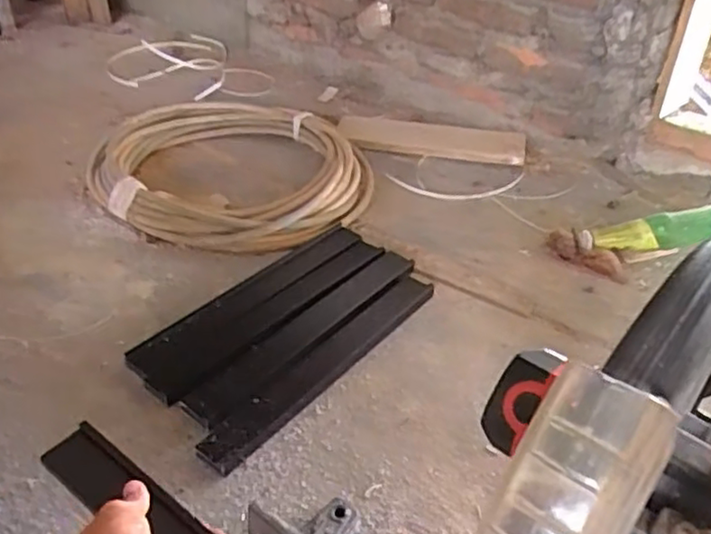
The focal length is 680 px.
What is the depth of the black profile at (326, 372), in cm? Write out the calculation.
Edges: (207, 463), (416, 281)
True span ~ 34.0 cm
Apparent span = sqrt((416 - 207)**2 + (463 - 281)**2) = 277 px
Depth = focal length * true span / apparent span = 680 * 34.0 / 277 = 83.5 cm
